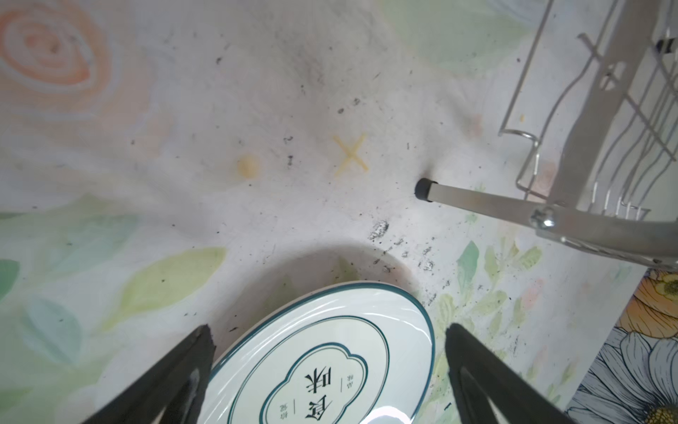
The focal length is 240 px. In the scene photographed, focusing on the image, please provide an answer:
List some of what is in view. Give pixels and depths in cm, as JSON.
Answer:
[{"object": "plate", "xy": [322, 359], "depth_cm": 17.7}]

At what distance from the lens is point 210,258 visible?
132mm

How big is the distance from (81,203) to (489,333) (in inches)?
15.32

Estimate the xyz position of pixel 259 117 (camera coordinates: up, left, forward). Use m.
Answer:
(0.043, 0.038, 0.125)

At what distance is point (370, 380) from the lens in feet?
0.68

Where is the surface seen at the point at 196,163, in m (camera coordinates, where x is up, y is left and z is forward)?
(0.019, 0.067, 0.118)

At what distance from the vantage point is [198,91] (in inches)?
4.39

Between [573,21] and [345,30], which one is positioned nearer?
[345,30]

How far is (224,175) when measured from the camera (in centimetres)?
12.5

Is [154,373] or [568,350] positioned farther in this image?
[568,350]

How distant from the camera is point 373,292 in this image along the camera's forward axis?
0.17 metres

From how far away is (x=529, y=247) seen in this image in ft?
0.92

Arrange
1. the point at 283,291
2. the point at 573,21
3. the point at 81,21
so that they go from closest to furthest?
the point at 81,21 < the point at 283,291 < the point at 573,21

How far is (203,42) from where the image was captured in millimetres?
108

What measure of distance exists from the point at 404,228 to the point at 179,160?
15.5 cm

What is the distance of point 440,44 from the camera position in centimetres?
16.0

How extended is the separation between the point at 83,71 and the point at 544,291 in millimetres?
488

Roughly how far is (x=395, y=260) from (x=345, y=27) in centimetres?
15.3
